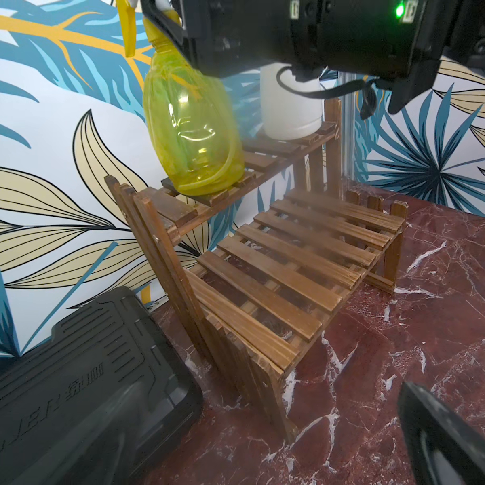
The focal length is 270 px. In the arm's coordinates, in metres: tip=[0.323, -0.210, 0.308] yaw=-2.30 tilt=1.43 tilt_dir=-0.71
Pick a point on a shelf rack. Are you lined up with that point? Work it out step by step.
Shelf rack: at (282, 268)
Spot straight below the gripper: below the picture
Error right in the picture ≈ -0.003 m
Error up in the picture ≈ 0.228 m
Picture right, in the arm's axes = (cos(yaw), sin(yaw)) = (cos(-2.30), sin(-2.30)) = (-0.666, -0.746)
Picture up, in the arm's axes = (-sin(yaw), cos(yaw)) = (0.746, -0.666)
Move = error right × picture right + error up × picture up = -0.003 × (-0.666, -0.746) + 0.228 × (0.746, -0.666) = (0.172, -0.150) m
New position = tip + move = (0.323, -0.210) + (0.172, -0.150) = (0.495, -0.360) m
Length of the move = √(0.172² + (-0.150)²) = 0.228 m
Lined up (within 0.02 m)? 0.228 ≥ 0.02, so no
